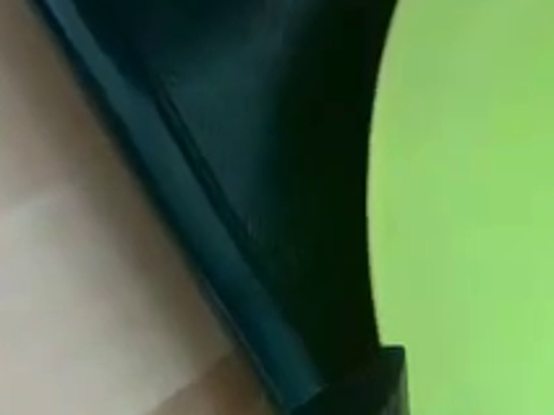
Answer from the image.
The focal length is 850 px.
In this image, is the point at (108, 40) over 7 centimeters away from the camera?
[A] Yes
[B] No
[A]
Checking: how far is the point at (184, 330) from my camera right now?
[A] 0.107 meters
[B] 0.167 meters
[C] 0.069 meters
[B]
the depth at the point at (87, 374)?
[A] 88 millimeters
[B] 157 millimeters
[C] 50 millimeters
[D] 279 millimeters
[B]
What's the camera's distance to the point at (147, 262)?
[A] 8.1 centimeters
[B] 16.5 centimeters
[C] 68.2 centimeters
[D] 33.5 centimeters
[B]
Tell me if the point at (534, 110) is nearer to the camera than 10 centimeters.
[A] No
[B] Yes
[A]
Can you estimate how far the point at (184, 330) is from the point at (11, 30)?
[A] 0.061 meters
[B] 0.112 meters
[A]
